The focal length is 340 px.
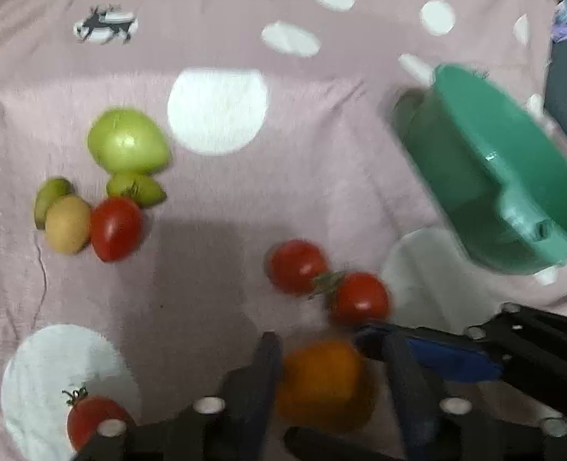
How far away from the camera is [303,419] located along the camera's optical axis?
10.6cm

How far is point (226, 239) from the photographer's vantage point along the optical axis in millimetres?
177

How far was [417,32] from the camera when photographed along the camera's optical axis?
47.2 centimetres

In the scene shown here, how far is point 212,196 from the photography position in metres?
0.190

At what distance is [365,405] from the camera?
0.346ft

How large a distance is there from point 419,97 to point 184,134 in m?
0.230

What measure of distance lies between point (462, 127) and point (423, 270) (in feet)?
0.304

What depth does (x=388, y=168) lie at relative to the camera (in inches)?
8.35

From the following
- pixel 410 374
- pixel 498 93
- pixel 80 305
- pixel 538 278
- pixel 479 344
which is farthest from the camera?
pixel 498 93

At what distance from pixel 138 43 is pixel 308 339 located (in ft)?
0.909

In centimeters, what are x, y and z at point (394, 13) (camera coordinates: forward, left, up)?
(46.1, -16.9, 37.4)

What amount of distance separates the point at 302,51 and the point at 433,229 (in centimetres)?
24.2

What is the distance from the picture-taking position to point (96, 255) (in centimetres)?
14.9

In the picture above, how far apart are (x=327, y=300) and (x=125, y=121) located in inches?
5.72

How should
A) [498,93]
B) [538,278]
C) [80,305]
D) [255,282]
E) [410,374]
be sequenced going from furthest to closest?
[498,93] > [538,278] > [255,282] > [80,305] > [410,374]

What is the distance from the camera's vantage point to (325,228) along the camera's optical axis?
7.74 inches

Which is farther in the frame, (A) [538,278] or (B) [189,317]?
(A) [538,278]

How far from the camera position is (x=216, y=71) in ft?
0.677

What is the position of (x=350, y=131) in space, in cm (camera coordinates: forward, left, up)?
(22.5, -4.5, 7.0)

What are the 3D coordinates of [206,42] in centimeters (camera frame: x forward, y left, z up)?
(27.6, 7.9, 17.6)

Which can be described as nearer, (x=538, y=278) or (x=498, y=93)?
(x=538, y=278)

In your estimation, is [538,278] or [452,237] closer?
[452,237]

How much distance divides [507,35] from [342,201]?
1.912ft
